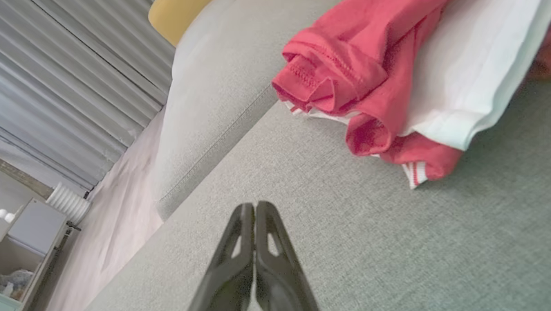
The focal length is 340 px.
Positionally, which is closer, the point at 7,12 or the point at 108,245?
the point at 108,245

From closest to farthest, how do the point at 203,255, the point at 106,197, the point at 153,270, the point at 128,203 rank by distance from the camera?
the point at 203,255 → the point at 153,270 → the point at 128,203 → the point at 106,197

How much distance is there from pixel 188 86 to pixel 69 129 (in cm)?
331.9

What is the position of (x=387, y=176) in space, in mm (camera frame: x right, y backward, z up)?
(64, -200, -12)

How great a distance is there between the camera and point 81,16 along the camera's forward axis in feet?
10.502

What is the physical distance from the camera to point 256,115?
0.605 metres

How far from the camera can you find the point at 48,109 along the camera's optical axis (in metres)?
3.445

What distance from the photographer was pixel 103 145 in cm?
372.4

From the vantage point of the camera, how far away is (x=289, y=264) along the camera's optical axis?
0.077m

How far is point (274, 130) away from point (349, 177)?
0.486 feet

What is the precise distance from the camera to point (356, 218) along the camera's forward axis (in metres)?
0.194

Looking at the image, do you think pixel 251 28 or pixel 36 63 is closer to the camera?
pixel 251 28

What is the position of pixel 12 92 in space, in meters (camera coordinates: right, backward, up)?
(-2.669, -3.302, 0.649)

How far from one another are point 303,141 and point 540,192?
6.65 inches

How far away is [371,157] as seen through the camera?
0.716ft

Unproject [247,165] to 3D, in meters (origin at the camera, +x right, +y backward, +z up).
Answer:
(-0.029, -0.341, -0.010)

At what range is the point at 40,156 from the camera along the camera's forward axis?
141.94 inches

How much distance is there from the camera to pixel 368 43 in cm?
18.4

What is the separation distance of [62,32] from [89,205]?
5.537 feet

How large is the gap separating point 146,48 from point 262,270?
3.772m

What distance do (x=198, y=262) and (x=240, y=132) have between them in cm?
35.8

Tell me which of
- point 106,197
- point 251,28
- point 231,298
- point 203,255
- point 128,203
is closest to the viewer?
point 231,298

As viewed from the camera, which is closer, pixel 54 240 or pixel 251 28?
pixel 251 28
